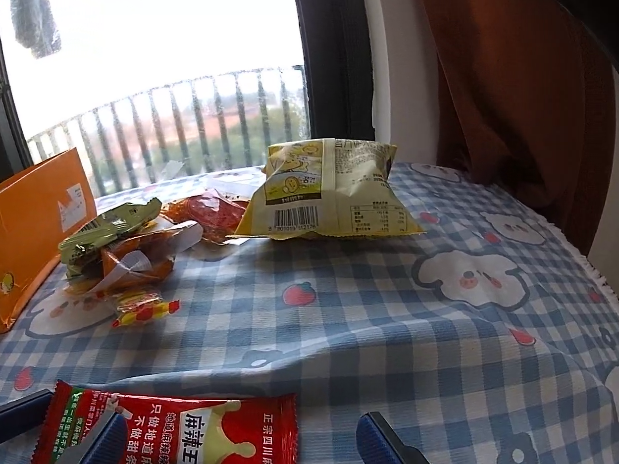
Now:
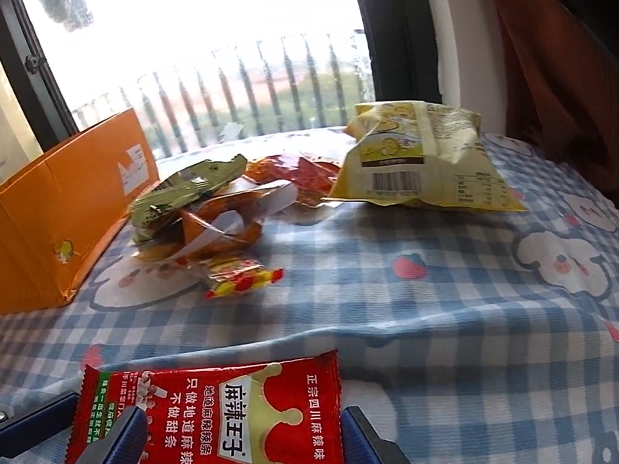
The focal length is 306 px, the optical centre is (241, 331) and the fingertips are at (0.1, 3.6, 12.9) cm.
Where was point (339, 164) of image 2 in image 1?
[249, 203]
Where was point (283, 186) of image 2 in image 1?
[189, 226]
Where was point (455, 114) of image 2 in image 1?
[361, 148]
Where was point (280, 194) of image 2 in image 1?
[187, 234]
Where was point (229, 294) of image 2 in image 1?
[132, 323]
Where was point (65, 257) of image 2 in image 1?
[6, 288]
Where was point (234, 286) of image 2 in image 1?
[136, 316]
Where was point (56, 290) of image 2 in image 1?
out of view
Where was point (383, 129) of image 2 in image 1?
[287, 168]
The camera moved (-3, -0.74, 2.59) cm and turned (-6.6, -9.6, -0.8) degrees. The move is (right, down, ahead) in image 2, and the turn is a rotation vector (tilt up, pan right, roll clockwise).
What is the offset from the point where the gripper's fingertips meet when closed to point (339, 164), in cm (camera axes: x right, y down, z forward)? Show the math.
Same point in image 1: (249, 203)
Lens distortion: too large to triangulate
Depth by eye ≈ 26.4 cm
Right of the camera ≈ 9.8 cm
Down from the camera ≈ -16.9 cm
From the fingertips = (right, down, depth) − fingertips = (9.8, -16.9, 26.4) − (0.1, 3.6, 12.9) = (9.7, -20.5, 13.5) cm
Between the fingers? no
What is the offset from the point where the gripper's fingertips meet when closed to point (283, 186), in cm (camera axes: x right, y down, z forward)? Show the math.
Same point in image 1: (189, 226)
Lens distortion: too large to triangulate
Depth by eye ≈ 19.4 cm
Right of the camera ≈ 2.9 cm
Down from the camera ≈ -10.1 cm
From the fingertips = (right, down, depth) − fingertips = (2.9, -10.1, 19.4) − (0.1, 3.6, 12.9) = (2.8, -13.7, 6.5) cm
Between the fingers? no
